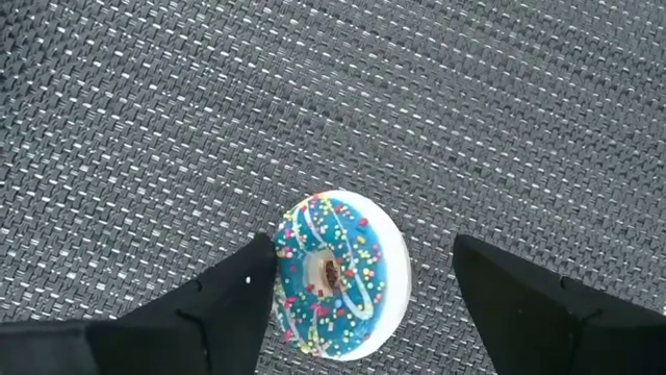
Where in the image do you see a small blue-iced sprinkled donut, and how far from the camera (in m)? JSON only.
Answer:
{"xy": [338, 276], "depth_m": 0.097}

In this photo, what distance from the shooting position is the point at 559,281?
0.235 feet

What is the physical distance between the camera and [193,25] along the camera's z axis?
0.11 m

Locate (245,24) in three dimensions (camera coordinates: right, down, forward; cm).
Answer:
(-3.0, -5.6, 11.4)

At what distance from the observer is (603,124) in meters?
0.12

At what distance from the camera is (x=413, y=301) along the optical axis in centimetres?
11.6

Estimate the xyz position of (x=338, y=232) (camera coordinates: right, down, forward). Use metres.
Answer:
(0.002, 0.012, 0.097)

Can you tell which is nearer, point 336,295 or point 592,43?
point 336,295

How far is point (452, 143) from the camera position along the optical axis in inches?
4.63

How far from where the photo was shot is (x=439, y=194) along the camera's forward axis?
0.12 metres

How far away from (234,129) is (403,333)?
0.09 m

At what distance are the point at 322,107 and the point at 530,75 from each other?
0.07 metres

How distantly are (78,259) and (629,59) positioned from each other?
0.20 metres

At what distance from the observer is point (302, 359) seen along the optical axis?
113 millimetres

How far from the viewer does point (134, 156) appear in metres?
0.11

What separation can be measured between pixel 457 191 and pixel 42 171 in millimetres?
138

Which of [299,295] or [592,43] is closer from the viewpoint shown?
[299,295]

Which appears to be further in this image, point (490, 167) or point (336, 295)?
point (490, 167)
